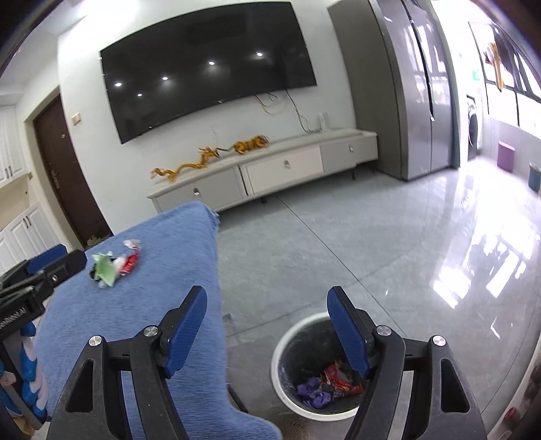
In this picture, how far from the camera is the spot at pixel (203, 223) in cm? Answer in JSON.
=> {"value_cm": 49.6}
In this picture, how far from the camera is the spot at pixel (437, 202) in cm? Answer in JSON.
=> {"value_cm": 107.8}
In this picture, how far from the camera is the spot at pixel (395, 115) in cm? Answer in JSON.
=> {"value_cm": 115.1}
